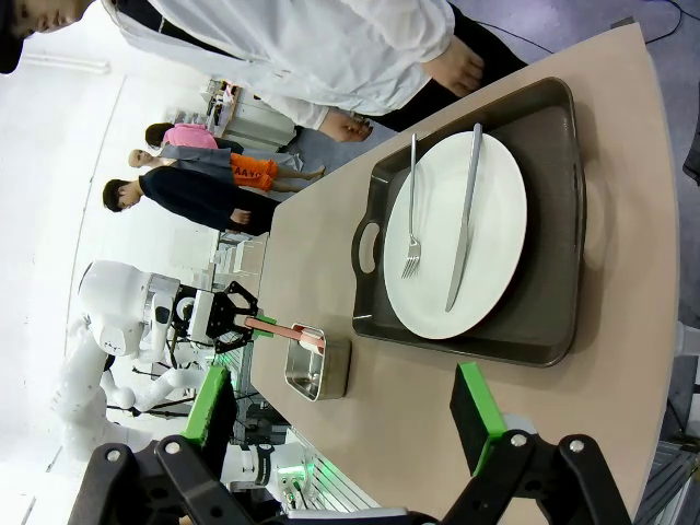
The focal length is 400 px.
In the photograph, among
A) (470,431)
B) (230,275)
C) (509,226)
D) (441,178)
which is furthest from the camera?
(230,275)

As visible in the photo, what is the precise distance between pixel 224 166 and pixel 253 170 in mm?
243

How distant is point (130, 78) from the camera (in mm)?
4075

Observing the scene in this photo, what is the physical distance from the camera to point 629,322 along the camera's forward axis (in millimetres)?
270

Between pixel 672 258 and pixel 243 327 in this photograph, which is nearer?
pixel 672 258

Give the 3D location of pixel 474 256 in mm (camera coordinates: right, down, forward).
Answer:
(139, -15, 436)

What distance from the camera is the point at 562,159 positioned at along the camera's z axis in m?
0.35

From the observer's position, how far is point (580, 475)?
8.3 centimetres

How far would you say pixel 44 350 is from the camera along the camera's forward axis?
11.649ft

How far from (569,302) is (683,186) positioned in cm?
99.6

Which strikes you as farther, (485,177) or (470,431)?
(485,177)

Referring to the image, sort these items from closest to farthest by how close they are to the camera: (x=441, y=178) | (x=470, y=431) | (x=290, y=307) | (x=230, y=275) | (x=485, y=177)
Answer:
(x=470, y=431)
(x=485, y=177)
(x=441, y=178)
(x=290, y=307)
(x=230, y=275)

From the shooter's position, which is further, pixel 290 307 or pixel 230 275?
pixel 230 275

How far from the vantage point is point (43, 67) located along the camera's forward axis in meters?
3.51

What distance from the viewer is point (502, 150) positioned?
0.41 m

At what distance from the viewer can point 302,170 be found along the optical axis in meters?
3.92

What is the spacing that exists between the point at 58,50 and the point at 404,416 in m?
5.57

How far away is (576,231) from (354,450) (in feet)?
1.57

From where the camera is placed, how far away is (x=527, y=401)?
349 millimetres

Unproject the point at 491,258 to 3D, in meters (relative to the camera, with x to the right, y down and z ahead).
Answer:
(0.149, -0.011, 0.407)

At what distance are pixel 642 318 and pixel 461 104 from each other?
38.6 cm

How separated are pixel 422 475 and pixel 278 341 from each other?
65.3 centimetres

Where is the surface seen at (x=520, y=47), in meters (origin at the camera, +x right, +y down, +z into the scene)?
(0.760, -1.001, 1.489)
